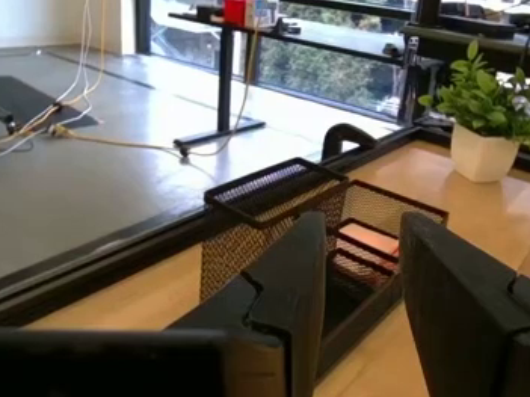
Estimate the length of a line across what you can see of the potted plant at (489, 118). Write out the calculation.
Actual size ≈ 14.6 cm
Endpoints: (453, 158), (527, 79)
Size in the image = √((527 - 453)² + (158 - 79)²) = 108 px
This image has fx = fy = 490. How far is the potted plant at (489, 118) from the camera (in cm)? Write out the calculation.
Depth = focal length · actual size / size in the image = 490 · 14.6 / 108 = 66.2 cm
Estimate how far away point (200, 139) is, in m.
3.00
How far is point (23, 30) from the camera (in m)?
4.22
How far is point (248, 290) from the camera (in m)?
0.07
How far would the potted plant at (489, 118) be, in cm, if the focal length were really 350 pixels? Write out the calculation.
Depth = focal length · actual size / size in the image = 350 · 14.6 / 108 = 47.3 cm
